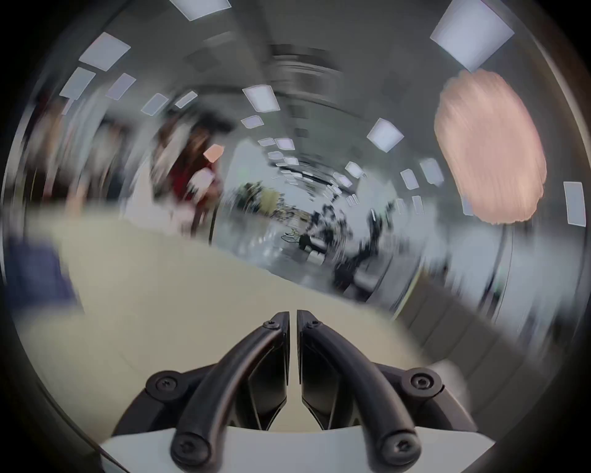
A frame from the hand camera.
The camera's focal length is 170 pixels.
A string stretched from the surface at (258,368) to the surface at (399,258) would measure 133.3 in.
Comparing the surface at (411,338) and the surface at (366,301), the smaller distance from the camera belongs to the surface at (411,338).
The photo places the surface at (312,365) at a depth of 2.8 in.
